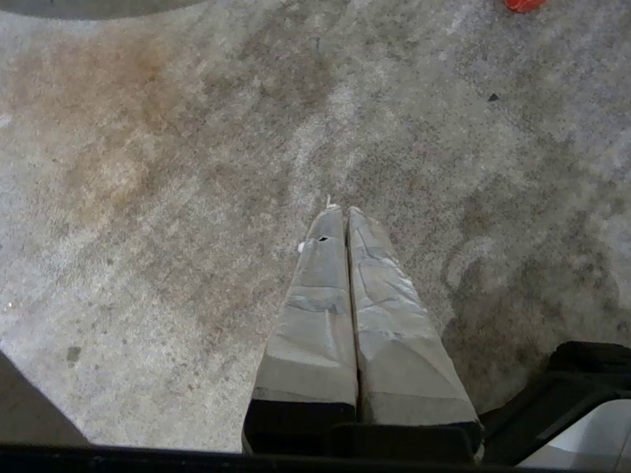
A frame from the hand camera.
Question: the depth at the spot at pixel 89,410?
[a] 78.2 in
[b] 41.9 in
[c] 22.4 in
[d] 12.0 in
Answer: [c] 22.4 in

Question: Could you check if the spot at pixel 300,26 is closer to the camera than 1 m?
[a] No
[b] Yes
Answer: [b] Yes

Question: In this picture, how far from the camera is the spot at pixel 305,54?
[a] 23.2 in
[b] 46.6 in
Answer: [a] 23.2 in

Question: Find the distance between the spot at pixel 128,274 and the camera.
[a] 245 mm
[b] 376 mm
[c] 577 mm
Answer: [c] 577 mm

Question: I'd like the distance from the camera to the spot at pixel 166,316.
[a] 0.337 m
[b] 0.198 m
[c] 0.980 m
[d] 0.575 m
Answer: [d] 0.575 m

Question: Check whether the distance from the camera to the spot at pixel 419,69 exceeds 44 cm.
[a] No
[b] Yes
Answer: [b] Yes

